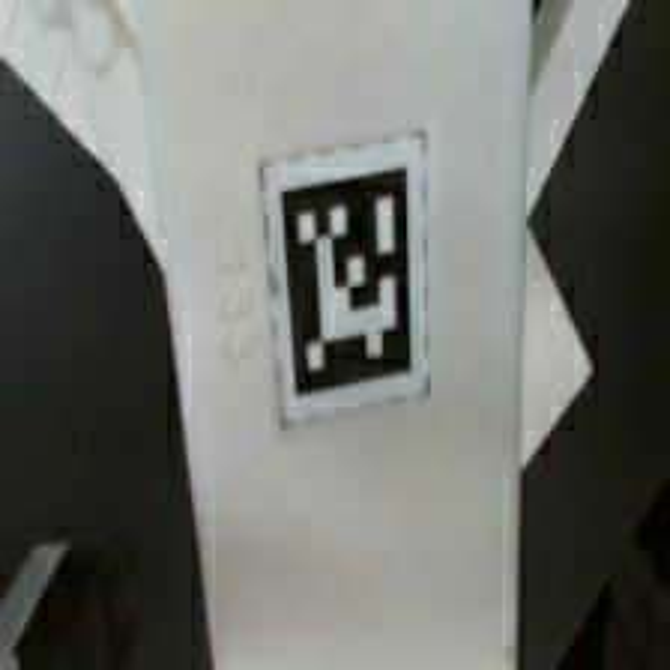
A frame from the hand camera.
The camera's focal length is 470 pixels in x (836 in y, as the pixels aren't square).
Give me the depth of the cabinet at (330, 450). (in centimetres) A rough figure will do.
The camera is 8 cm from the cabinet at (330, 450).
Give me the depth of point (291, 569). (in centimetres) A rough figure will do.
The camera is 8 cm from point (291, 569).
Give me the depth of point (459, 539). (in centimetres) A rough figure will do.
The camera is 8 cm from point (459, 539).
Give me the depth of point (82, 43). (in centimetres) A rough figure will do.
The camera is 10 cm from point (82, 43).
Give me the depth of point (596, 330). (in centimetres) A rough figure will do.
The camera is 26 cm from point (596, 330).
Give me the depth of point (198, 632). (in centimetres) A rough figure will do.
The camera is 28 cm from point (198, 632).
